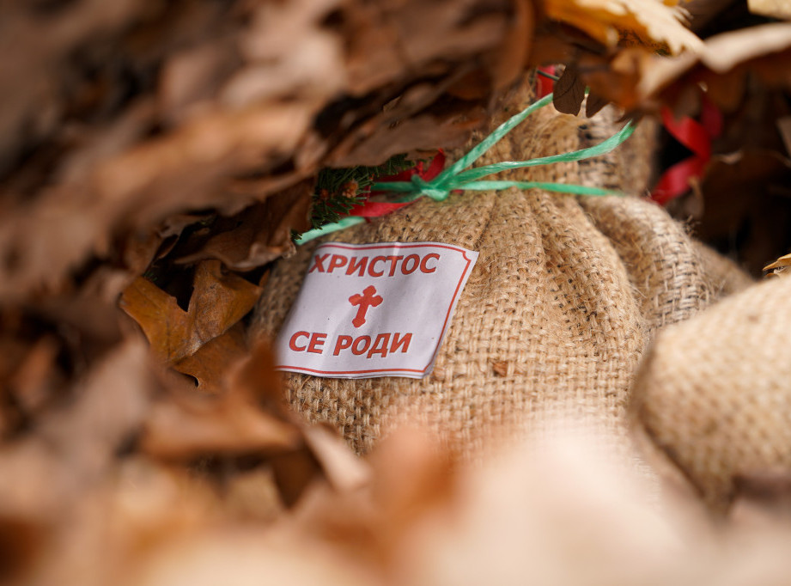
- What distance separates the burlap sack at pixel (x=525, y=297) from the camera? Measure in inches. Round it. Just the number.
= 10
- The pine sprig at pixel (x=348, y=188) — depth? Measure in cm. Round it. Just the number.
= 25
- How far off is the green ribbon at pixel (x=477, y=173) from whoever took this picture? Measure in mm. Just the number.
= 267
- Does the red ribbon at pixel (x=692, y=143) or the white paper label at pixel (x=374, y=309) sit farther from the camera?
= red ribbon
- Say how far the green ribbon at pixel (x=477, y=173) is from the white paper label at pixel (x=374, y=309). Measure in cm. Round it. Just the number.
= 5
